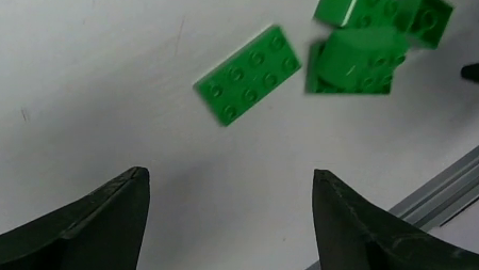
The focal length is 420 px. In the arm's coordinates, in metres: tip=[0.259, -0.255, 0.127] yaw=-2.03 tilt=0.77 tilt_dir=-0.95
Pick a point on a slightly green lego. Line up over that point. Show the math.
Slightly green lego: pixel (255, 70)
Going straight down, the gripper lands at: (158, 121)
Offset right in the picture ≈ 0.058 m
Offset up in the picture ≈ 0.027 m
Picture right, in the arm's axes = (cos(yaw), sin(yaw)) = (cos(-2.03), sin(-2.03)) = (-0.443, -0.896)
Picture up, in the arm's axes = (-sin(yaw), cos(yaw)) = (0.896, -0.443)
Move = offset right · picture right + offset up · picture up = 0.058 · (-0.443, -0.896) + 0.027 · (0.896, -0.443) = (-0.002, -0.064) m
New position = tip + move = (0.259, -0.255) + (-0.002, -0.064) = (0.257, -0.319) m
Distance to move = √((-0.002)² + (-0.064)²) = 0.064 m
Already lined up (within 0.02 m)? 0.064 ≥ 0.02, so no
